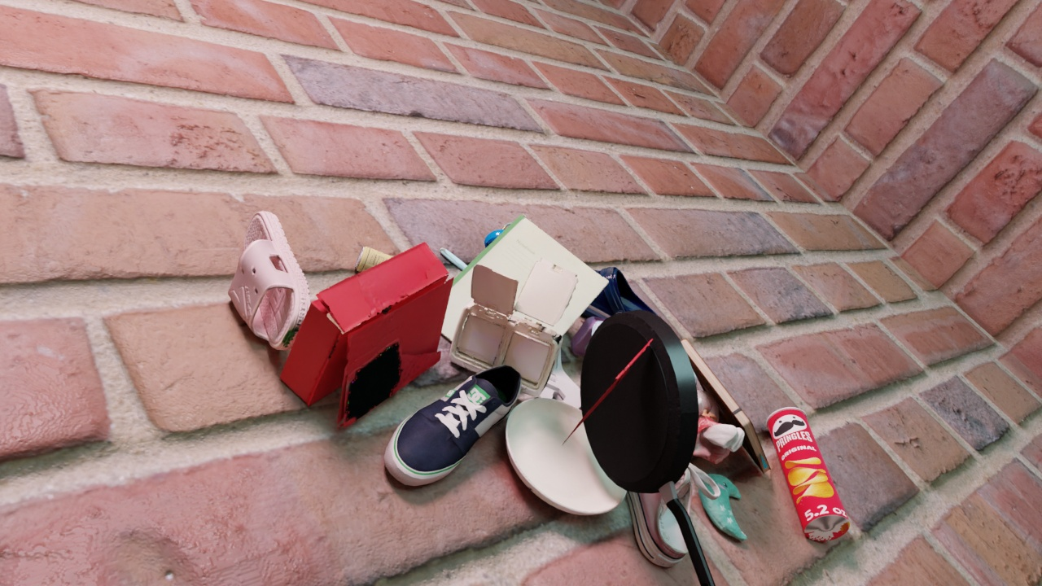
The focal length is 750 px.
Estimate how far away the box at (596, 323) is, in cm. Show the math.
Endpoints: (570, 351), (669, 325)
True size ≈ 16.6 cm
Apparent size = √((669 − 570)² + (351 − 325)²) = 102 px
Distance from the camera = focal length × true size / apparent size = 750 × 16.6 / 102 = 122.1 cm
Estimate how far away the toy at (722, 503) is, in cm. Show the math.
Endpoints: (721, 474), (730, 537)
True size ≈ 9.2 cm
Apparent size = √((730 − 721)² + (537 − 474)²) = 64 px
Distance from the camera = focal length × true size / apparent size = 750 × 9.2 / 64 = 107.8 cm
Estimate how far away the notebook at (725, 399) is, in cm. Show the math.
Endpoints: (683, 339), (769, 470)
True size ≈ 24.2 cm
Apparent size = √((769 − 683)² + (470 − 339)²) = 157 px
Distance from the camera = focal length × true size / apparent size = 750 × 24.2 / 157 = 115.6 cm
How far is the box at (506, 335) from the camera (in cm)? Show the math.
Endpoints: (558, 266), (522, 390)
True size ≈ 17.0 cm
Apparent size = √((558 − 522)² + (390 − 266)²) = 129 px
Distance from the camera = focal length × true size / apparent size = 750 × 17.0 / 129 = 98.8 cm
